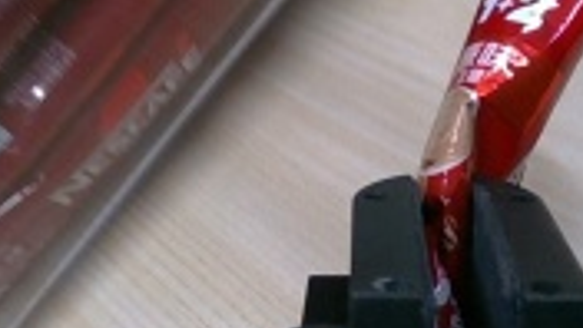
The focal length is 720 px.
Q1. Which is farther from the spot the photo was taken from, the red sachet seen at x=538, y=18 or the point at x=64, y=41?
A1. point at x=64, y=41

